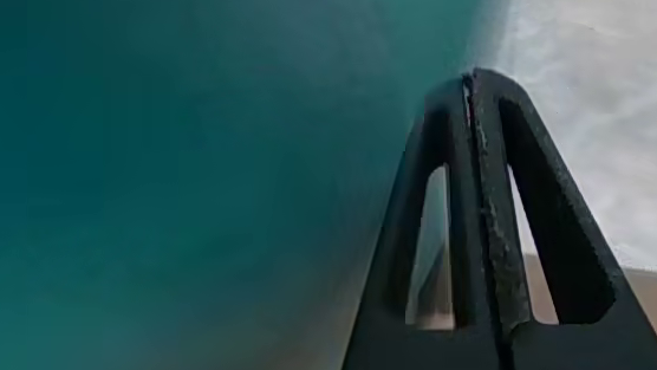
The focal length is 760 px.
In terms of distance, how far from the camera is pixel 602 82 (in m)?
1.03

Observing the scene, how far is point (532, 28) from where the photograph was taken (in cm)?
109.9

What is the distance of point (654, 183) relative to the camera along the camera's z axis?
92.2 centimetres

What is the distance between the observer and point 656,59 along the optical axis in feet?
3.43

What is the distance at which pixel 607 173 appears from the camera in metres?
0.94

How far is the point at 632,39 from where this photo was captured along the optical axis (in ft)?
3.52

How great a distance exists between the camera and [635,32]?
1.08 meters

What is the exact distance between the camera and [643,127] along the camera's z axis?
977 millimetres
